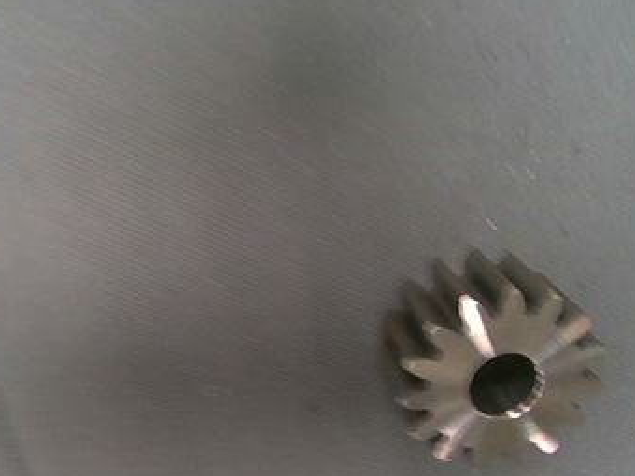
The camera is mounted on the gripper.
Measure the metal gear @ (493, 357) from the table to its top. 1.1 in
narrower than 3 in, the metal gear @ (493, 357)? Yes
